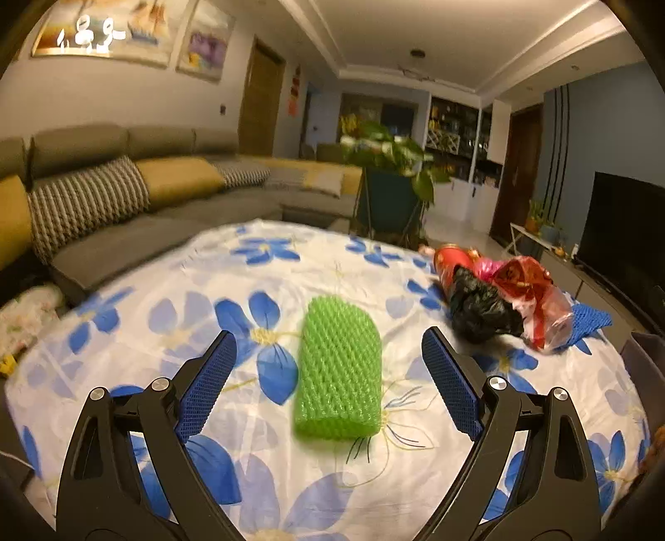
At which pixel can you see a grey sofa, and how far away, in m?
(114,246), 0.610 m

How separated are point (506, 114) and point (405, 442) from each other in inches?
192.64

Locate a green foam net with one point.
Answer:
(339, 370)

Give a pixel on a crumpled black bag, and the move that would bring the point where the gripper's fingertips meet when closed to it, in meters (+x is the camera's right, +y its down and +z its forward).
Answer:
(477,308), offset (0.138, 0.004, 0.076)

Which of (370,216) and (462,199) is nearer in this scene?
(370,216)

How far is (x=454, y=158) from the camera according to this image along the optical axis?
13.301 ft

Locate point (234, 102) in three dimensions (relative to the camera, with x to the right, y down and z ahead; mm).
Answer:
(-981, -1683, 2072)

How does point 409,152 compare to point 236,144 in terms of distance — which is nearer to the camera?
point 409,152

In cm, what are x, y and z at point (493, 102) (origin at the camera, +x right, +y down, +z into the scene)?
(279.1, -277.8, 296.2)

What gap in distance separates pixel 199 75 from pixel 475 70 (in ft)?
12.139

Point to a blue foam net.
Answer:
(589, 320)

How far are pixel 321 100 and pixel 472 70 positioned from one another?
2.883 metres

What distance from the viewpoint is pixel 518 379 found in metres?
0.179

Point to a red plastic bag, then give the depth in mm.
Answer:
(536, 300), 238 mm

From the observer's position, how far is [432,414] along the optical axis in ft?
0.501

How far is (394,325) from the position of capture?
236mm

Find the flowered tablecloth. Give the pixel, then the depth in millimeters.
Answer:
(174, 291), 210 millimeters

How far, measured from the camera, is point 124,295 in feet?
0.629

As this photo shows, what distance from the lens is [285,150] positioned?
3.628m

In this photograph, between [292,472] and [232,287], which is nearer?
[292,472]

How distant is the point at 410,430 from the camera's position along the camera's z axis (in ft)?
0.459

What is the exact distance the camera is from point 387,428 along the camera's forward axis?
5.61 inches

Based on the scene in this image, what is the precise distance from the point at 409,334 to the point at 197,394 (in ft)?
0.663
